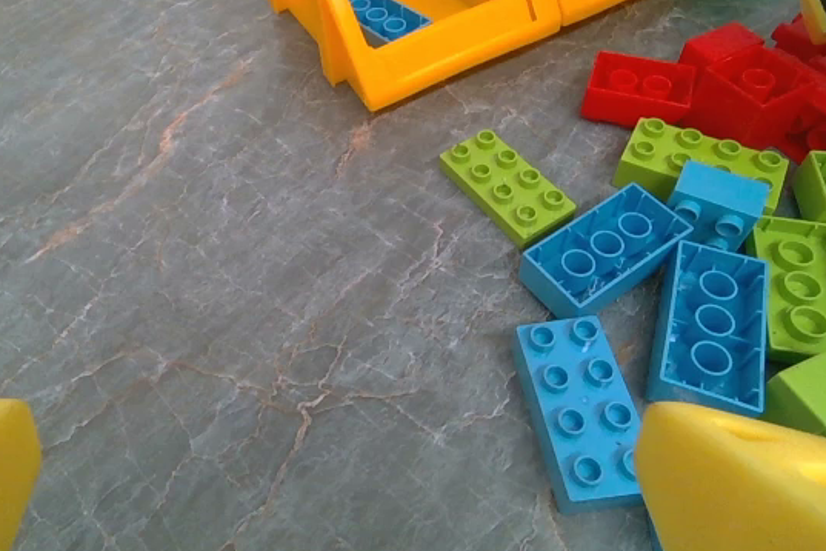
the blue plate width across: 35 millimeters
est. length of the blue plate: 65 millimeters
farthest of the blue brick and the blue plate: The blue brick
